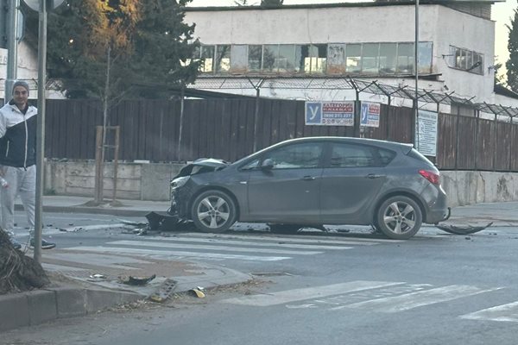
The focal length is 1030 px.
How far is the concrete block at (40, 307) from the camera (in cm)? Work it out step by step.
Endpoints: (41, 290), (41, 323)
Real size ≈ 26.3 cm
Size in pixels = 323 - 290 = 33 px
Distance = focal length * real size / size in pixels = 1030 * 26.3 / 33 = 820.9 cm
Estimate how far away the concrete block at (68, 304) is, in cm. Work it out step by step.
Endpoints: (55, 302), (85, 302)
Real size ≈ 25.0 cm
Size in pixels = 85 - 55 = 30 px
Distance = focal length * real size / size in pixels = 1030 * 25.0 / 30 = 858.3 cm
